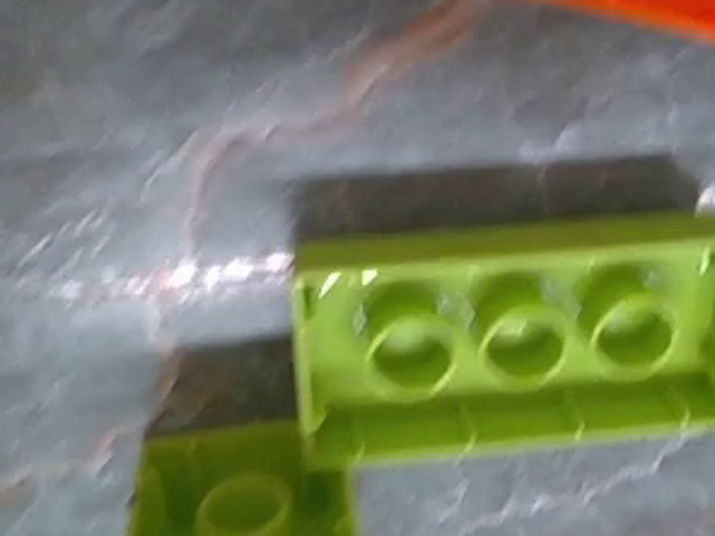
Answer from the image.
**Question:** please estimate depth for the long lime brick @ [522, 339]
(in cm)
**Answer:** 14.0cm

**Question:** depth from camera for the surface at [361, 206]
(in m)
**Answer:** 0.135m

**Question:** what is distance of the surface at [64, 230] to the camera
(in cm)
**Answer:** 13.3cm

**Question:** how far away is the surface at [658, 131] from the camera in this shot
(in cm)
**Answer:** 13.4cm

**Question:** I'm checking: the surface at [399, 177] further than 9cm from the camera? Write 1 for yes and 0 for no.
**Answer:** 1

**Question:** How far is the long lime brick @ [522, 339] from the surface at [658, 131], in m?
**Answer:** 0.036m

